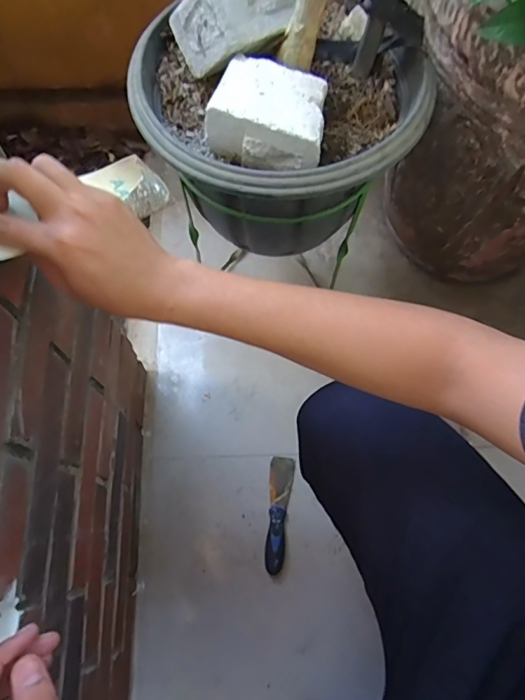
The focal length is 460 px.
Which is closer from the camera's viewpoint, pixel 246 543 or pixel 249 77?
pixel 249 77

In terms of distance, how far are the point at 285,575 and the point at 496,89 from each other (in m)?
0.800

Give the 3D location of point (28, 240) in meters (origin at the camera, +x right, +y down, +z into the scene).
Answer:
(-0.164, -0.077, 0.325)

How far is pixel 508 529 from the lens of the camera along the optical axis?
51.2 cm

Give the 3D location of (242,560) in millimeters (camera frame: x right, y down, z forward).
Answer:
(-35, 373, 821)

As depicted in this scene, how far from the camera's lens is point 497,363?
35.0 cm

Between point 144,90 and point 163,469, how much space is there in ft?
2.001

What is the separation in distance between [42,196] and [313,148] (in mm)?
295

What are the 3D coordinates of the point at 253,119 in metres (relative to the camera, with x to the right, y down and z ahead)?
(-0.009, -0.248, 0.500)

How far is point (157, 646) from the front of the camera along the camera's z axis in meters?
0.762

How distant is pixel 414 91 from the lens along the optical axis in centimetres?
56.9

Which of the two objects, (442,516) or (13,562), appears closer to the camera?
(13,562)

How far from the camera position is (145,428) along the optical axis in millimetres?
885

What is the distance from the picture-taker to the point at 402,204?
35.76 inches

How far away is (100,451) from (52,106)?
0.915m

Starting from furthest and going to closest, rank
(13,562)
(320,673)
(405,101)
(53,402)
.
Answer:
1. (320,673)
2. (405,101)
3. (53,402)
4. (13,562)

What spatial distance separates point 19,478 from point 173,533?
0.458m

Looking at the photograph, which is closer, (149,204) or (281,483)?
(149,204)

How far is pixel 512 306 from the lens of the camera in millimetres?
981

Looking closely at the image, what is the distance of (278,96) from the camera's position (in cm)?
51.1

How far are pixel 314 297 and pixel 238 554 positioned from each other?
23.62 inches

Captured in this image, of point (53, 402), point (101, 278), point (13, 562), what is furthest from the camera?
point (53, 402)

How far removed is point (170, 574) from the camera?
2.647 ft
